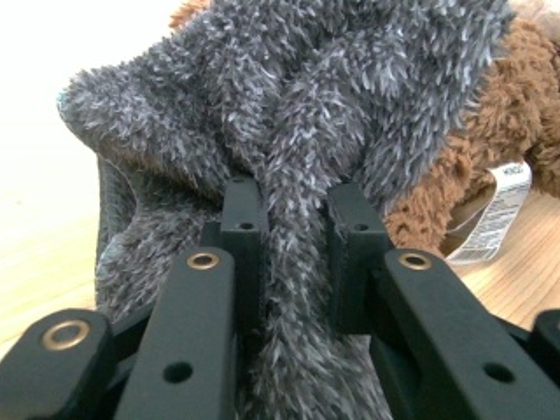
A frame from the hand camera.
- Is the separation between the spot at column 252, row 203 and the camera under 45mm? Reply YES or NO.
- NO
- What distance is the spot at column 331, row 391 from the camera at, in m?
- 0.081m
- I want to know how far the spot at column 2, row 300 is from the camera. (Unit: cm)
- 17.4cm
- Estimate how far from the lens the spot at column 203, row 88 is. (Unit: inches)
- 4.4in
